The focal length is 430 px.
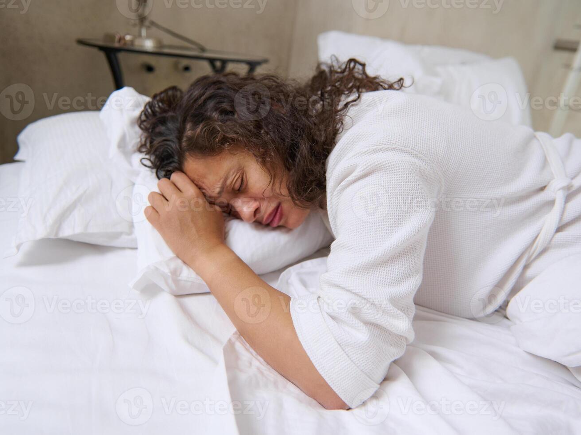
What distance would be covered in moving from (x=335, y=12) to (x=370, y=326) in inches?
70.3

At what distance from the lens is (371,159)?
0.67 metres

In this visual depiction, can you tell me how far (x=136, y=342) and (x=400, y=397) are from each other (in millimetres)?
432

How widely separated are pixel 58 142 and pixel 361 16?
144 centimetres

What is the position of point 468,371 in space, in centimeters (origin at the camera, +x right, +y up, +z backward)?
(29, -25, -71)

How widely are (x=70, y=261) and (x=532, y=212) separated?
94cm

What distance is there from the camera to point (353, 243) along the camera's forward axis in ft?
2.11

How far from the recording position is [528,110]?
156 cm

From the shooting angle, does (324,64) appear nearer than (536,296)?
No

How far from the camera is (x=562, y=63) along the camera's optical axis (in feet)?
7.02

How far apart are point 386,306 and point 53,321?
0.55m

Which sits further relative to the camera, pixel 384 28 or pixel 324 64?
pixel 384 28

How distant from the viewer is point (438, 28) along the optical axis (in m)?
1.89

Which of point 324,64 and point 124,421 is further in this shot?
point 324,64

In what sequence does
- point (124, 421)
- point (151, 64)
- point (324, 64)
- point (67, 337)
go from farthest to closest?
point (151, 64)
point (324, 64)
point (67, 337)
point (124, 421)

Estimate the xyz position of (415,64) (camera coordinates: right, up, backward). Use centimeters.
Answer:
(41, 51, -143)

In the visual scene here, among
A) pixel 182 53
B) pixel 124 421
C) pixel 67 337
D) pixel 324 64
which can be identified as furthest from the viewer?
pixel 182 53

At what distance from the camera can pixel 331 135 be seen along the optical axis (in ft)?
2.70

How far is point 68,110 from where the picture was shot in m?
1.79

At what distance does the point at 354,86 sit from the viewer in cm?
94

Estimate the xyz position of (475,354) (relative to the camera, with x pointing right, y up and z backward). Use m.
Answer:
(0.32, -0.24, -0.76)

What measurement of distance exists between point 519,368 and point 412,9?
162cm

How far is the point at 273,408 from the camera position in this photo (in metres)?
0.61
